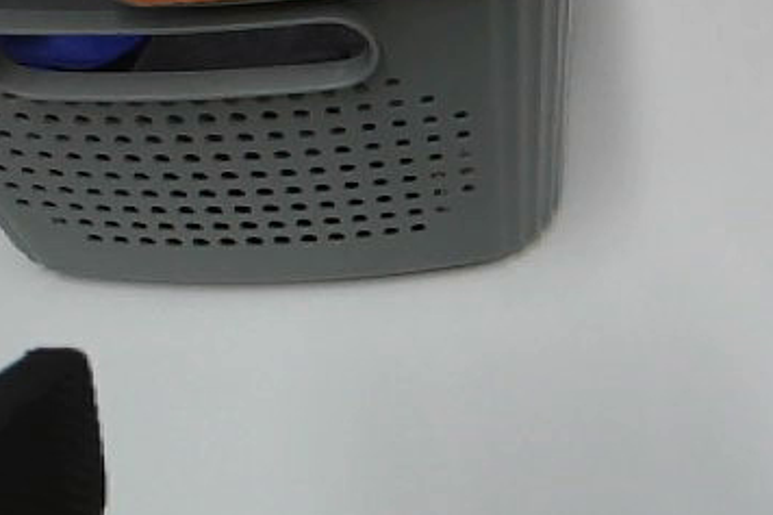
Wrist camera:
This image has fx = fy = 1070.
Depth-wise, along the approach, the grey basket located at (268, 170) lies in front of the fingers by 24.2 centimetres.
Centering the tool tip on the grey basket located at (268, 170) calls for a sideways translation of 6.9 centimetres left.
